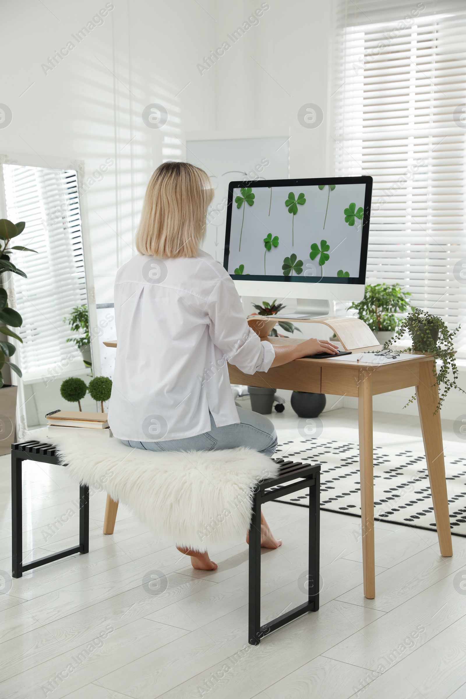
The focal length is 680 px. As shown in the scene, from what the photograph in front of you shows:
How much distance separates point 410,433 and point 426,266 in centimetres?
124

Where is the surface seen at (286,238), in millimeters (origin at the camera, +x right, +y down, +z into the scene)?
(201, -421, 2564)

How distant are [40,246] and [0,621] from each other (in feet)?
8.93

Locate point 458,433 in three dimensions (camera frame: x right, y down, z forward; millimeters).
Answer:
(1404, 521, 4223)

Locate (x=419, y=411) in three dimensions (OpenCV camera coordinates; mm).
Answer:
(650, 214, 2363)

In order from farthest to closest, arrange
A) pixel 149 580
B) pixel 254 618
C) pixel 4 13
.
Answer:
pixel 4 13
pixel 149 580
pixel 254 618

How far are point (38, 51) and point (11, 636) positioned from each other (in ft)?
11.4

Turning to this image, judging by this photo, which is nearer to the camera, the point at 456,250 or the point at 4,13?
the point at 4,13

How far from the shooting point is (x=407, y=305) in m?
4.76

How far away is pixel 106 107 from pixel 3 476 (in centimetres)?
257

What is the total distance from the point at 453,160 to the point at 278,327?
1689 millimetres

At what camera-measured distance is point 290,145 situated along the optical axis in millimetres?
5125

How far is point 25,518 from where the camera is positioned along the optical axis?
2777 mm

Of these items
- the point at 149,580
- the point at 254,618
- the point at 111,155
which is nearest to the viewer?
the point at 254,618

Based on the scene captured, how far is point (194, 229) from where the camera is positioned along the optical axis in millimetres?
1922

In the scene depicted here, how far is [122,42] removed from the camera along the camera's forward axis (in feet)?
15.0

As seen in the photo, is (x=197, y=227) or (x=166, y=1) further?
(x=166, y=1)

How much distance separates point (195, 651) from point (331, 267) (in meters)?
1.37

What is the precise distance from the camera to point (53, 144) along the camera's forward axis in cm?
424

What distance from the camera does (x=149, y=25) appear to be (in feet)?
15.6

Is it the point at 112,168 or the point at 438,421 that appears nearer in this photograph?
the point at 438,421

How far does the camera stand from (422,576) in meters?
2.21

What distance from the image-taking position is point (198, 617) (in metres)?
1.93
